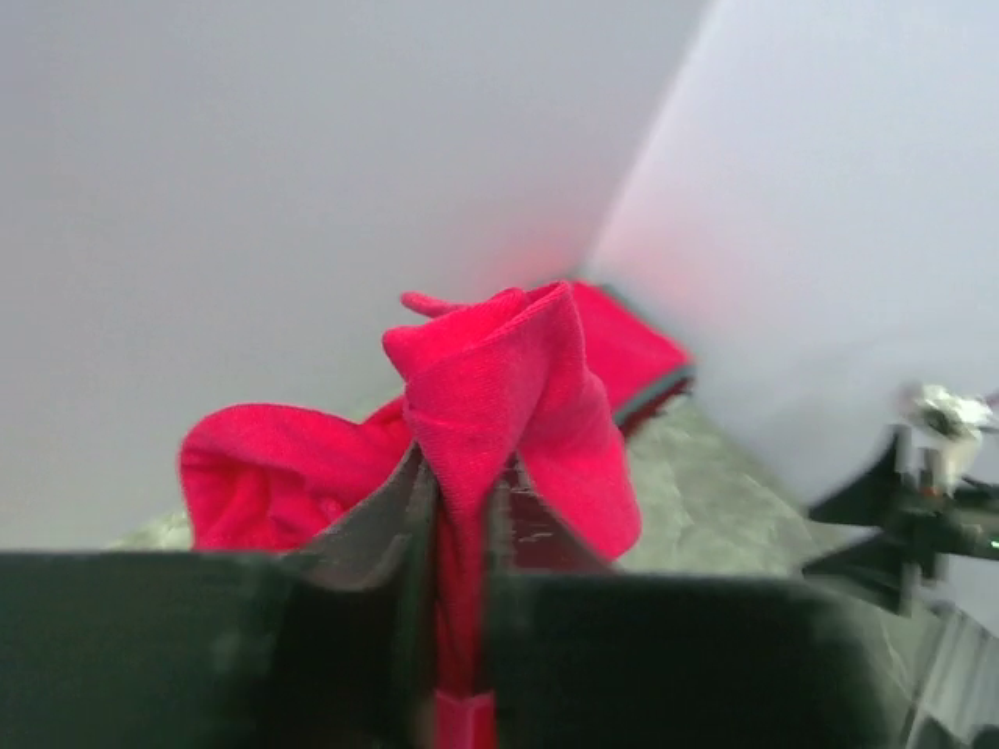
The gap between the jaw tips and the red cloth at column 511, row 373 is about 3.7 centimeters.
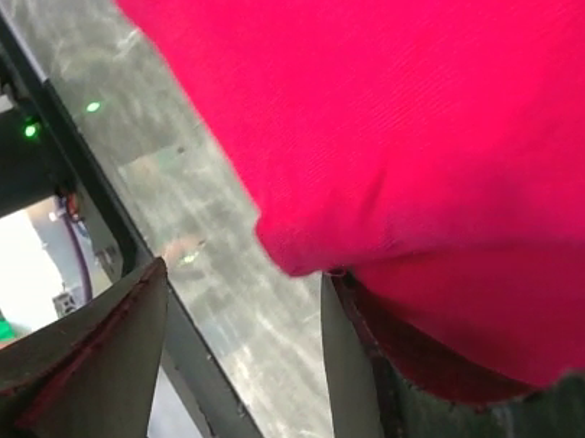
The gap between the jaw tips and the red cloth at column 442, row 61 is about 8.3 centimeters.
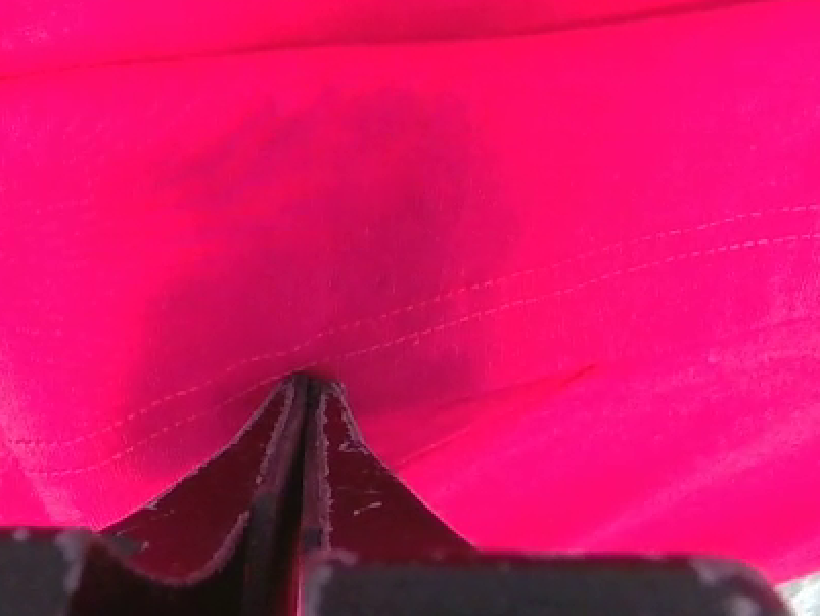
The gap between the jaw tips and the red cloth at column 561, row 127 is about 6.5 centimeters.
